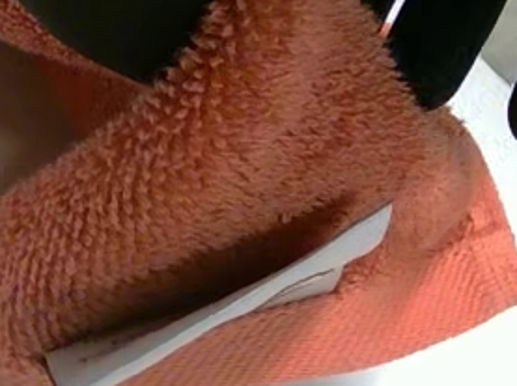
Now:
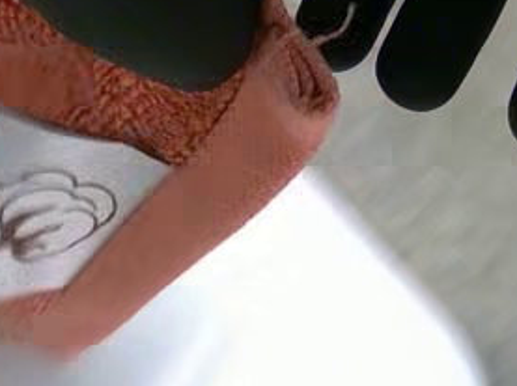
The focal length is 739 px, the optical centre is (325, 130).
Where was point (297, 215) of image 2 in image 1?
out of view
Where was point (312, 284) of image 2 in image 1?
out of view
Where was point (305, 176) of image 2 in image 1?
out of view
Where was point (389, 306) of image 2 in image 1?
out of view
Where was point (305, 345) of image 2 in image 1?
out of view
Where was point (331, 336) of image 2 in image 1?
out of view
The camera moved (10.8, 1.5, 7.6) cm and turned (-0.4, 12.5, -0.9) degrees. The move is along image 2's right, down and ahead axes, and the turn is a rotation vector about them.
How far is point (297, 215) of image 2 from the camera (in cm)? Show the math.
Match in image 1: out of view, so can't triangulate
Depth by eye ≈ 49.4 cm
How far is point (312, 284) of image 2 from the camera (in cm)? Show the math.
Match in image 1: out of view, so can't triangulate
Depth by eye ≈ 43.8 cm
